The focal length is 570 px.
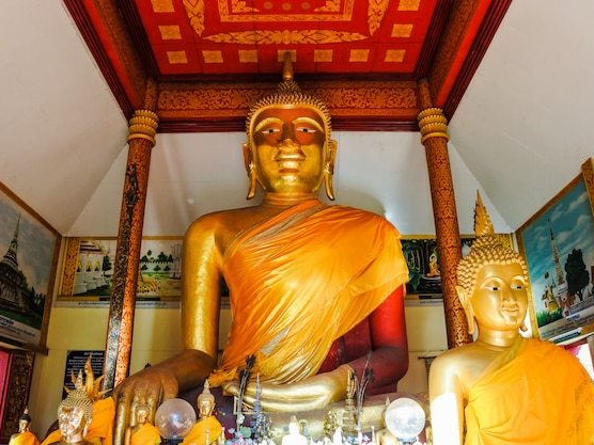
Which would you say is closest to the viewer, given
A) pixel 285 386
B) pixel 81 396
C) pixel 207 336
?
pixel 81 396

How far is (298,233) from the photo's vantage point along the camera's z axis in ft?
12.4

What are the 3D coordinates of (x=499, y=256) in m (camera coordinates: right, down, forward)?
(0.90, 0.15, 2.55)

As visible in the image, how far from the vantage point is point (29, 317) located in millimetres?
4585

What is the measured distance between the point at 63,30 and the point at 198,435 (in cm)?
258

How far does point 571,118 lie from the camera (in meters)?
3.71

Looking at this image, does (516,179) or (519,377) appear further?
(516,179)

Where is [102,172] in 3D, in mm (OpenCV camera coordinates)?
(-1655, -426, 4826)

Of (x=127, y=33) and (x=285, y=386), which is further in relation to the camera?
(x=127, y=33)

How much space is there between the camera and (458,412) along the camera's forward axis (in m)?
2.32

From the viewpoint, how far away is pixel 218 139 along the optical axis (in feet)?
15.9

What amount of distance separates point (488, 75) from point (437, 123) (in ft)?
1.99

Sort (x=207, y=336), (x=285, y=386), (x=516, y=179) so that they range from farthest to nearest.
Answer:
(x=516, y=179) → (x=207, y=336) → (x=285, y=386)

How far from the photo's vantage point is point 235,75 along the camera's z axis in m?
4.74

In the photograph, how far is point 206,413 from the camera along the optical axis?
2.58 meters

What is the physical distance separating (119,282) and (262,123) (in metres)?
1.53

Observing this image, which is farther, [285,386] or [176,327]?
[176,327]

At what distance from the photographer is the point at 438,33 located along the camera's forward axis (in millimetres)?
4296

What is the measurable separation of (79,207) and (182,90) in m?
1.38

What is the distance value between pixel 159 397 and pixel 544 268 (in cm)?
317

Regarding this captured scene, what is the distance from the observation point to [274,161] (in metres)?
4.10

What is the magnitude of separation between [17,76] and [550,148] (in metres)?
3.55

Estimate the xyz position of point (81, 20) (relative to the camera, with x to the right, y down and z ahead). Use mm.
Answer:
(-1361, -1277, 3594)
